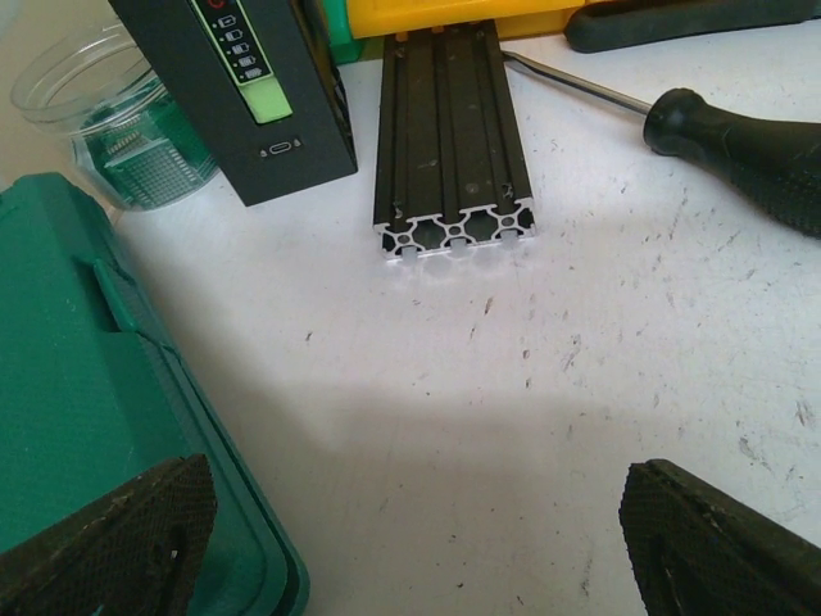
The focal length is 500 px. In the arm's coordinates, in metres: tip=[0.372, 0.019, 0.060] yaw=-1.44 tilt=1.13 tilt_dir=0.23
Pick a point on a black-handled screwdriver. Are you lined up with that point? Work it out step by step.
Black-handled screwdriver: at (744, 148)
Going straight down, the gripper lands at: (465, 552)
Gap right in the image ≈ 0.103 m
Gap up in the image ≈ 0.111 m
Image right, in the arm's axes = (cos(yaw), sin(yaw)) = (cos(-1.44), sin(-1.44)) = (0.130, -0.991)
Image up, in the arm's axes = (-sin(yaw), cos(yaw)) = (0.991, 0.130)
Move = gap right · image right + gap up · image up = 0.103 · (0.130, -0.991) + 0.111 · (0.991, 0.130) = (0.123, -0.088) m
Target = tip + move = (0.372, 0.019) + (0.123, -0.088) = (0.495, -0.069) m
Length of the move = √(0.123² + (-0.088)²) = 0.151 m
Lined up (within 0.02 m)? 0.151 ≥ 0.02, so no
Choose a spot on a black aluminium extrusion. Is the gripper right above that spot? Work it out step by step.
Black aluminium extrusion: at (449, 128)
Going straight down, the gripper lands at: (465, 552)
Gap right in the image ≈ 0.006 m (as if seen from straight overhead; perspective puts the point's pixel left of the landing spot)
Gap up in the image ≈ 0.162 m
Image right, in the arm's axes = (cos(yaw), sin(yaw)) = (cos(-1.44), sin(-1.44)) = (0.130, -0.991)
Image up, in the arm's axes = (-sin(yaw), cos(yaw)) = (0.991, 0.130)
Move = gap right · image right + gap up · image up = 0.006 · (0.130, -0.991) + 0.162 · (0.991, 0.130) = (0.161, 0.015) m
Target = tip + move = (0.372, 0.019) + (0.161, 0.015) = (0.533, 0.034) m
Length of the move = √(0.161² + 0.015²) = 0.162 m
Lined up (within 0.02 m)? 0.162 ≥ 0.02, so no
